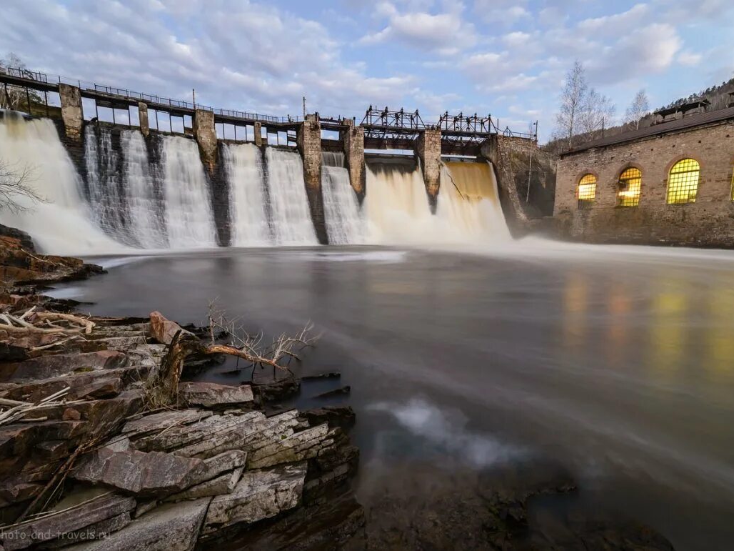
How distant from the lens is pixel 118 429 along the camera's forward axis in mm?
2418

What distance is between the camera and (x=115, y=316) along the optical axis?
222 inches

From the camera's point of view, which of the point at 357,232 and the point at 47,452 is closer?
the point at 47,452

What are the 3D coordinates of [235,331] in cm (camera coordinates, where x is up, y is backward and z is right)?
(-87, -556, -201)

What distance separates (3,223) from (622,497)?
20.5 meters

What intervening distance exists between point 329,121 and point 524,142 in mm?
15222

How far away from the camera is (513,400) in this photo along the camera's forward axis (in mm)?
3476

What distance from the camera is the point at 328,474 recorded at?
7.94 feet

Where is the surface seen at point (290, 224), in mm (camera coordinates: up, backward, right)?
(3035, -21446, -4538)

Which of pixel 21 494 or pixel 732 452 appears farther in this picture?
pixel 732 452

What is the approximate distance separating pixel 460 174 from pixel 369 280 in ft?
65.0

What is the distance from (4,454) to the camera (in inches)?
76.4

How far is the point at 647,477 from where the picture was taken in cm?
238

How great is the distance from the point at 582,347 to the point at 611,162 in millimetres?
21272

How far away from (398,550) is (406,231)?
22867mm

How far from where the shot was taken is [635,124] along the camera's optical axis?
3877cm

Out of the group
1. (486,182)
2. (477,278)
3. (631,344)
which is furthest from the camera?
(486,182)

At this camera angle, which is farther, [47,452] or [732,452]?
[732,452]

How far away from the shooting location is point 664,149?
59.6ft

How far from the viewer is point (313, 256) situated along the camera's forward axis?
52.7 ft

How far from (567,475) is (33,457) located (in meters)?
3.26

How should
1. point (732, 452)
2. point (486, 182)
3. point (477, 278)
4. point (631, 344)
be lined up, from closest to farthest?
point (732, 452)
point (631, 344)
point (477, 278)
point (486, 182)

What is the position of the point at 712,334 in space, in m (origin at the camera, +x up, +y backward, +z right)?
(-0.87, -5.09, 5.17)
